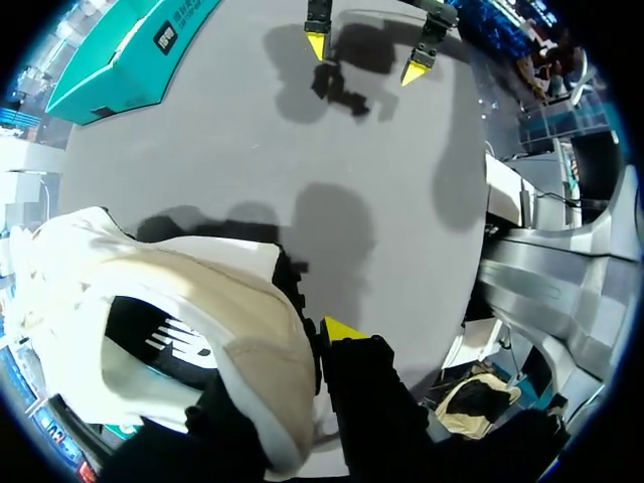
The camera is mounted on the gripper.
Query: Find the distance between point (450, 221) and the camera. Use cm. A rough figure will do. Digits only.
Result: 30
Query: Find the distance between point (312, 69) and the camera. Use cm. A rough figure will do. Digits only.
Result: 26
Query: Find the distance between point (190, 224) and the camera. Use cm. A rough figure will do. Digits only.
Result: 27
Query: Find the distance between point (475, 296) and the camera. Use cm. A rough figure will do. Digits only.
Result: 61
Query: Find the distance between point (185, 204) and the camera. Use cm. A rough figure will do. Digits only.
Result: 26
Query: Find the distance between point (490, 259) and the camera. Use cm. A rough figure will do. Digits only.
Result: 53
